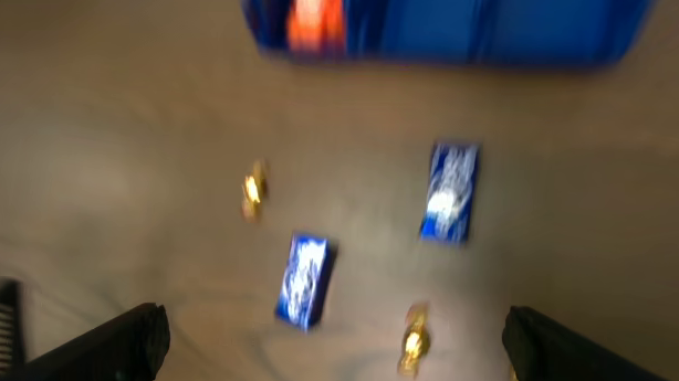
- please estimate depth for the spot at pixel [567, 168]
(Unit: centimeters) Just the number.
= 32.1
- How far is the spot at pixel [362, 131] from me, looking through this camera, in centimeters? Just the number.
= 40.7
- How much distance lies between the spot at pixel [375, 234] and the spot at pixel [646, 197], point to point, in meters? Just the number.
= 0.232
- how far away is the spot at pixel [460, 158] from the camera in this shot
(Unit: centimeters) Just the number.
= 34.2
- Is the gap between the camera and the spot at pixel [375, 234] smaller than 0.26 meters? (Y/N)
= N
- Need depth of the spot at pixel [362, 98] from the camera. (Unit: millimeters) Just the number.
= 418
